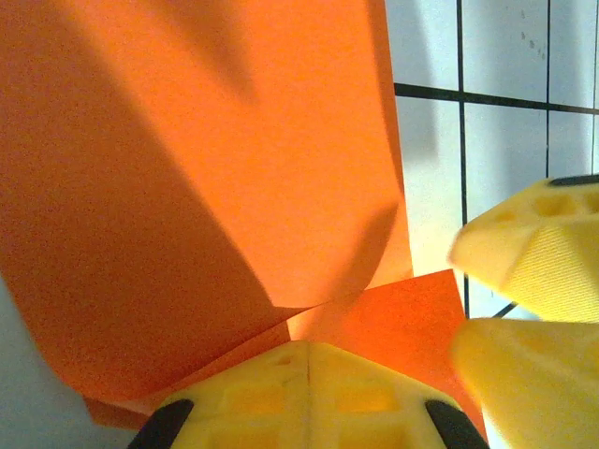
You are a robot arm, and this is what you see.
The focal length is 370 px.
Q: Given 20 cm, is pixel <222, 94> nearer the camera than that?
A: Yes
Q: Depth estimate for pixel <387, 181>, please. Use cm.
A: 11.3 cm
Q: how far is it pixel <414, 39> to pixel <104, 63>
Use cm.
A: 9.7 cm
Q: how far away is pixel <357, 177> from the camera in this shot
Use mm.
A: 105 mm
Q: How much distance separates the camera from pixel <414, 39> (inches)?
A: 4.7 in
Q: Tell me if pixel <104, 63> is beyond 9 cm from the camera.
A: No
